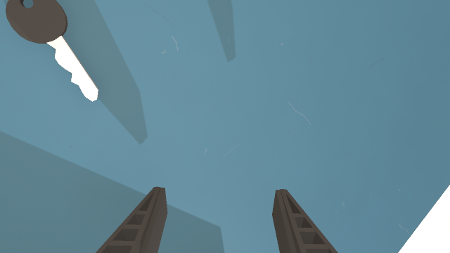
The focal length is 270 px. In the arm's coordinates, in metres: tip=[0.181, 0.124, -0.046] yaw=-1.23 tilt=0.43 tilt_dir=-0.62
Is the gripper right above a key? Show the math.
Key: at (50, 31)
Spot straight below the gripper: (203, 177)
Gap right in the picture ≈ -0.060 m
Gap up in the picture ≈ 0.069 m
Picture right, in the arm's axes = (cos(yaw), sin(yaw)) = (cos(-1.23), sin(-1.23)) = (0.334, -0.942)
Picture up, in the arm's axes = (-sin(yaw), cos(yaw)) = (0.942, 0.334)
Move = gap right · picture right + gap up · picture up = -0.060 · (0.334, -0.942) + 0.069 · (0.942, 0.334) = (0.045, 0.080) m
Target = tip + move = (0.181, 0.124) + (0.045, 0.080) = (0.226, 0.204) m
Length of the move = √(0.045² + 0.080²) = 0.092 m
Lined up (within 0.02 m)? 0.092 ≥ 0.02, so no
